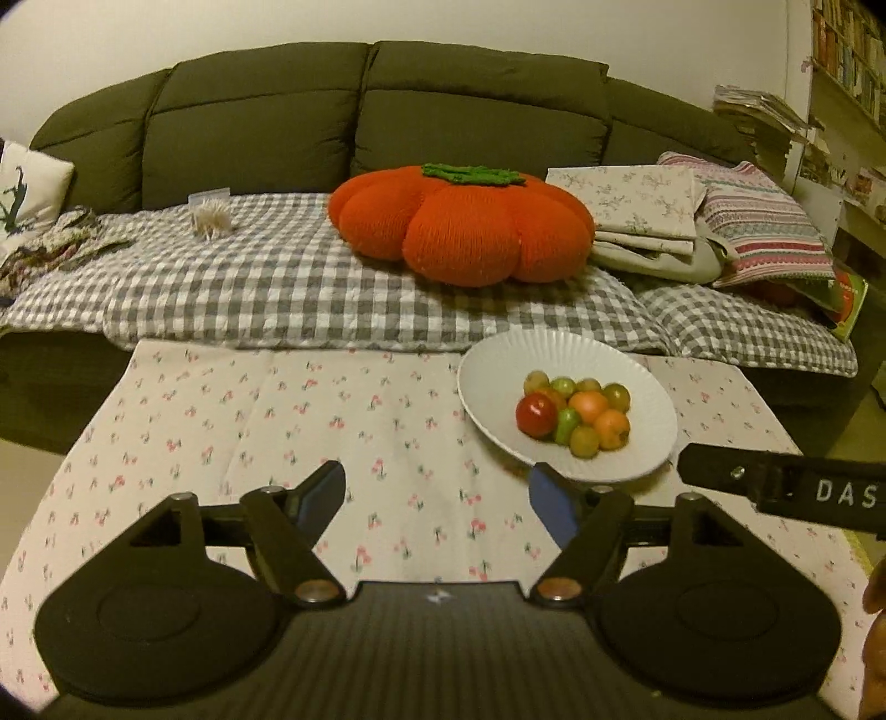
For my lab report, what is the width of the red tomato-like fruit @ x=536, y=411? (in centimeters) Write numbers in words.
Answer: Four centimetres.
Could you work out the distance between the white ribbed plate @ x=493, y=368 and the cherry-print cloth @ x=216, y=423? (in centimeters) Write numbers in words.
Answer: Twenty-seven centimetres.
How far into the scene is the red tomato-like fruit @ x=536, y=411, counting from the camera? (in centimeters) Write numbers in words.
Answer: Thirty-three centimetres.
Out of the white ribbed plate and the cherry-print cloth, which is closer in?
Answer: The cherry-print cloth.
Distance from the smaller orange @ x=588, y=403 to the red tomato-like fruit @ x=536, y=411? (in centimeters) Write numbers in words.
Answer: Six centimetres.
